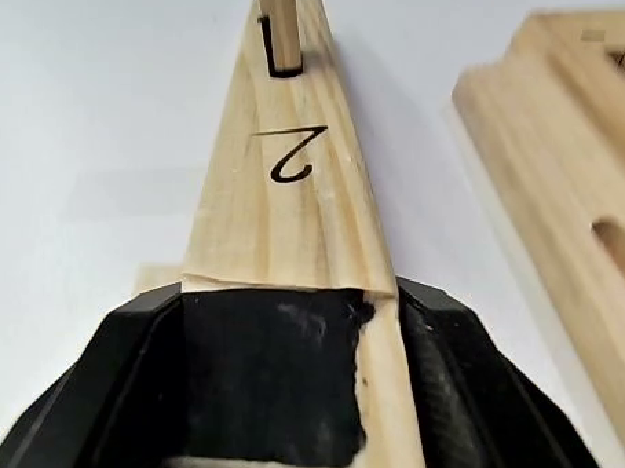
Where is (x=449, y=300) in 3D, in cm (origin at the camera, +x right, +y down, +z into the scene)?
(2.6, 1.3, 7.9)

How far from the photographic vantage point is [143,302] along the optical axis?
0.259 feet

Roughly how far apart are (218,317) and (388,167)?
0.381 feet

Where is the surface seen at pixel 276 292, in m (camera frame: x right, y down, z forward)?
(-0.007, 0.012, 0.082)

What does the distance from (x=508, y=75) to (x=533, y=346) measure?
122 millimetres

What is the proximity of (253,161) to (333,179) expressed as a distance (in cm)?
2.3

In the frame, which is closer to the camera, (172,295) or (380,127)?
(172,295)

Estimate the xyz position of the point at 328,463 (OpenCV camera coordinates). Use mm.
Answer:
(2, 36, 64)

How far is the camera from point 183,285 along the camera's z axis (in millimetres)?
85

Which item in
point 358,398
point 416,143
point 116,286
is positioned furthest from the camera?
point 416,143

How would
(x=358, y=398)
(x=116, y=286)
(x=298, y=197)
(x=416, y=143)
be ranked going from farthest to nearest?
(x=416, y=143)
(x=116, y=286)
(x=298, y=197)
(x=358, y=398)

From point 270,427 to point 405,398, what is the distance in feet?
0.08

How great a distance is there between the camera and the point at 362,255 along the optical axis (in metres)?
0.09

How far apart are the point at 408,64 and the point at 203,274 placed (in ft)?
0.58

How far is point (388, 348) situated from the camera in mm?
74

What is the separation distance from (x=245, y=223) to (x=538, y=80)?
157mm

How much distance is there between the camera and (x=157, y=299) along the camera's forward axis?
0.08 m

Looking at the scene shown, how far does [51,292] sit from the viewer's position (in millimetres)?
137

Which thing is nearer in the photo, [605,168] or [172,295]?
[172,295]

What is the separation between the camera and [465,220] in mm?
159

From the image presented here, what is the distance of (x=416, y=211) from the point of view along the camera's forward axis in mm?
162

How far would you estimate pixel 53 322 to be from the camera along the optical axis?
0.13 metres

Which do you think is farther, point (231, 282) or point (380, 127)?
point (380, 127)
